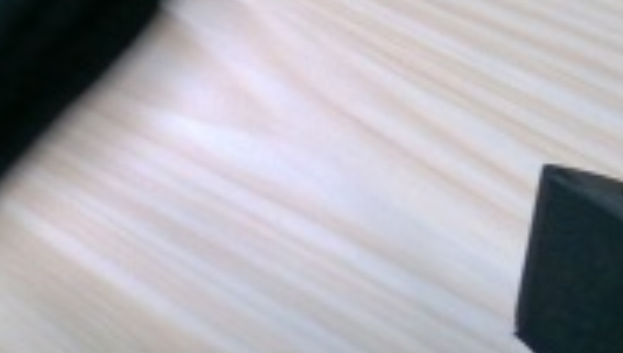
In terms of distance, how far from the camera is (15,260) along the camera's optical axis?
14.7 cm

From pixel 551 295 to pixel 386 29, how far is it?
102mm

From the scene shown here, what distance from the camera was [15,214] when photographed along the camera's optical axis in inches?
6.00

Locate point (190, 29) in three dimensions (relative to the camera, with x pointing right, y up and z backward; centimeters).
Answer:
(-3.0, 3.6, -18.4)

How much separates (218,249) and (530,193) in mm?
65

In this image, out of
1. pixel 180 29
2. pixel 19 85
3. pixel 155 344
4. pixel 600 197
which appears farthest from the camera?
pixel 180 29

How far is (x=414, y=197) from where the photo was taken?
0.166m

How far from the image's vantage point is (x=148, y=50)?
0.180 meters

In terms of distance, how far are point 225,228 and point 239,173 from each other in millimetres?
14

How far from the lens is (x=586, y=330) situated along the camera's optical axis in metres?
0.096

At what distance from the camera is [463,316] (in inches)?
6.02

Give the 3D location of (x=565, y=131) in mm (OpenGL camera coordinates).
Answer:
(53, 10, -179)

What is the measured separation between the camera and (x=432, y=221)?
16.3cm

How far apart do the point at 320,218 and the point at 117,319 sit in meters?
0.046

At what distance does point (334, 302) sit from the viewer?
5.95 inches

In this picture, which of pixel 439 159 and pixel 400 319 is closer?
pixel 400 319

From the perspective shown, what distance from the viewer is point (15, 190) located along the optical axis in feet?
0.510

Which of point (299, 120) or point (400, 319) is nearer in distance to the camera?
point (400, 319)

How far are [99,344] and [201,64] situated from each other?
2.82 inches

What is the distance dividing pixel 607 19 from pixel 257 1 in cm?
8.3

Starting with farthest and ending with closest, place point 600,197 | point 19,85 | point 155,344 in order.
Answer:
1. point 19,85
2. point 155,344
3. point 600,197

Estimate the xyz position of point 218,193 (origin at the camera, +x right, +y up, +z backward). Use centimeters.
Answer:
(-2.0, -0.4, -16.0)

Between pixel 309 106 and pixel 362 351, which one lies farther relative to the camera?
pixel 309 106
